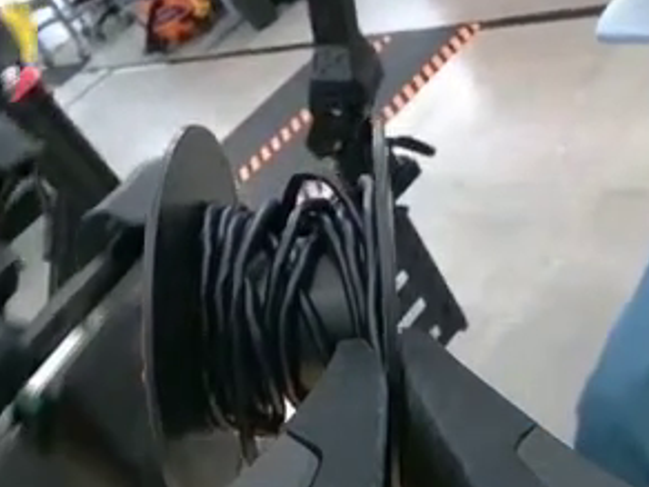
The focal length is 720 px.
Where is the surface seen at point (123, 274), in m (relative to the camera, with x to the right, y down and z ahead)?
(-0.051, 0.008, 0.184)

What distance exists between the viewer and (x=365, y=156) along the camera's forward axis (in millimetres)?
746

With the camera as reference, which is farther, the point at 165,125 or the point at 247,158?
the point at 165,125

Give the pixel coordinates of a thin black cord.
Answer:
[276, 290]

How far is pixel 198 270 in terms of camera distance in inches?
5.11

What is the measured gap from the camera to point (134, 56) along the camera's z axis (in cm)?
505.0

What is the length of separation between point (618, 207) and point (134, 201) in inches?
66.38

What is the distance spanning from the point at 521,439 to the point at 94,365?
0.110 metres

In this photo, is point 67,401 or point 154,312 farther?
point 67,401

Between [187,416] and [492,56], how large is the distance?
8.638ft

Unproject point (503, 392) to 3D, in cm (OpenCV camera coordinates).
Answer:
(36.5, 30.4, 147.1)

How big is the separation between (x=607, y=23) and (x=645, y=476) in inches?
19.48

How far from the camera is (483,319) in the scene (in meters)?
1.654

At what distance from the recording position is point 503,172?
6.695 feet

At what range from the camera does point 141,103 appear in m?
4.334

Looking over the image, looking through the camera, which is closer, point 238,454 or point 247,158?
point 238,454

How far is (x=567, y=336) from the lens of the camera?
149.2 centimetres

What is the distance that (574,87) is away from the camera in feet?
7.103
